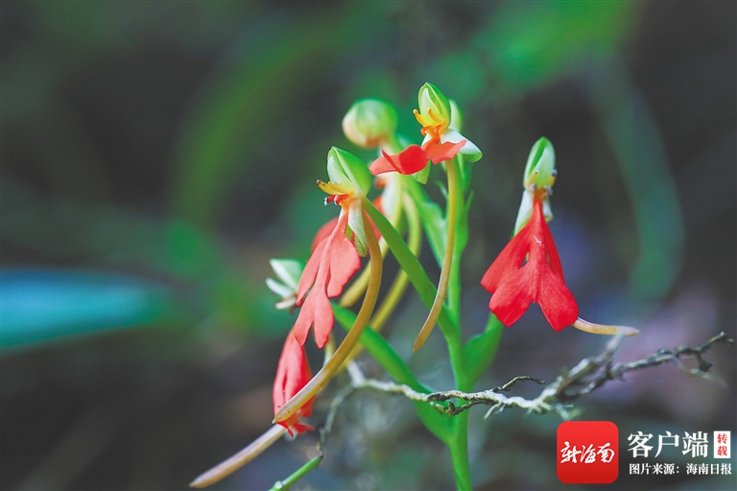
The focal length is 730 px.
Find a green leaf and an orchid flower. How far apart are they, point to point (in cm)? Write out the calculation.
Green leaf: at (483, 348), depth ≈ 14.8 cm
Orchid flower: at (334, 247), depth ≈ 13.8 cm
Difference across the image ≈ 3.6 cm
Depth difference = 14.8 − 13.8 = 1.0 cm
Distance = √(difference across the image² + depth difference²) = √(3.6² + 1.0²) = 3.7 cm
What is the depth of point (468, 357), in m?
0.149
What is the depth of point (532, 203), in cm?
14.8
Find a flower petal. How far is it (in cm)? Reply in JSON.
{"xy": [292, 382], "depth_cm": 14.6}
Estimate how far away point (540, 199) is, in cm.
14.9
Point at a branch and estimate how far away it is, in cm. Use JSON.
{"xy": [559, 387], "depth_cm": 13.6}
